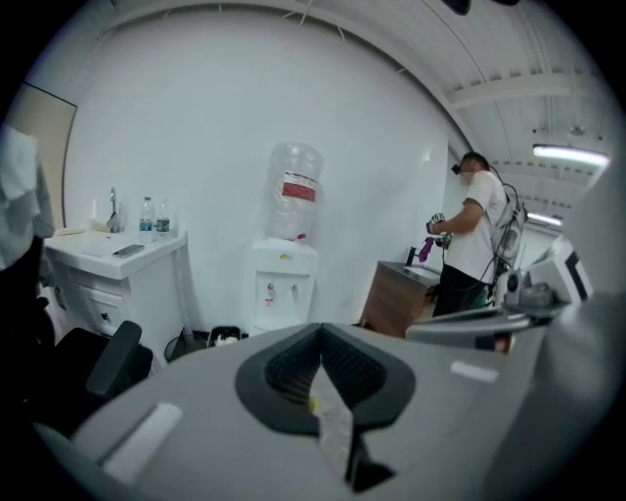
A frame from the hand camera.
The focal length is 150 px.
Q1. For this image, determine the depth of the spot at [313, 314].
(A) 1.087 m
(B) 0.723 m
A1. (A)

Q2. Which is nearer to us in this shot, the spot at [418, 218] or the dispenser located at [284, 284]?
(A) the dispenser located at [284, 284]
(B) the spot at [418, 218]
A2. (A)

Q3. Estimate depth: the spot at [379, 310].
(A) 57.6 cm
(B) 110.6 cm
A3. (B)

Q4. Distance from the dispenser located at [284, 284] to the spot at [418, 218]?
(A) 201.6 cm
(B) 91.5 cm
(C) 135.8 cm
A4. (C)

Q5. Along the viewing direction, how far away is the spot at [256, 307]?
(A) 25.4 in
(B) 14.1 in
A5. (A)

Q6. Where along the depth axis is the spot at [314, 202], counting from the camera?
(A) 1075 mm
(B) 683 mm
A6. (B)

